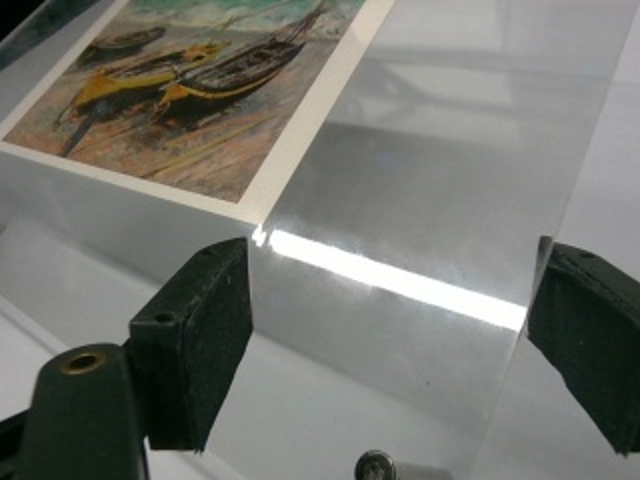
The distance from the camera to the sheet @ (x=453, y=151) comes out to 8.3 inches.
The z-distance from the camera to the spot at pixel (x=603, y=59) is 8.6 inches.
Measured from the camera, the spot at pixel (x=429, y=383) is 5.8 inches away.
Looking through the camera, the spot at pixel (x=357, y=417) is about 5.8 inches away.
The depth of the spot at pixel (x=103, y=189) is 11.4 inches.
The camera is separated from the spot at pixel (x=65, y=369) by 2.6 inches.
